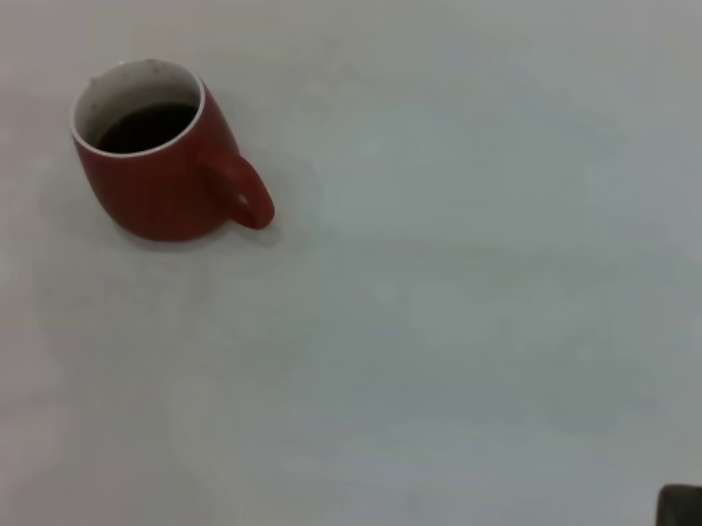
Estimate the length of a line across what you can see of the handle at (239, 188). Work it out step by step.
Physical size ≈ 6.0 cm
Edges: (219, 149), (260, 227)
Apparent size = √((260 − 219)² + (227 − 149)²) = 88 px
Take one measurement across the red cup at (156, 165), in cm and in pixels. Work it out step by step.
Physical size ≈ 9.4 cm
Edges: (99, 199), (226, 124)
Apparent size = √((226 − 99)² + (199 − 124)²) = 147 px
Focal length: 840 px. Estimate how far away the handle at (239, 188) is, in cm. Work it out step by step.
Distance = focal length × physical size ÷ apparent size = 840 × 6.0 ÷ 88 = 57.3 cm
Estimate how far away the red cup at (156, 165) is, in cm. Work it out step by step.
Distance = focal length × physical size ÷ apparent size = 840 × 9.4 ÷ 147 = 53.7 cm
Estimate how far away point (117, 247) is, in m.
0.578
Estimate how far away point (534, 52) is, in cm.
66.9
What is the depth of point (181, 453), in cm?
50.9
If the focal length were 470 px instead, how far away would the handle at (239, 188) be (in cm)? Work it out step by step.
Distance = focal length × physical size ÷ apparent size = 470 × 6.0 ÷ 88 = 32.0 cm
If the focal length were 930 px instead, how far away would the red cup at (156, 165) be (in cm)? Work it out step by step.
Distance = focal length × physical size ÷ apparent size = 930 × 9.4 ÷ 147 = 59.5 cm
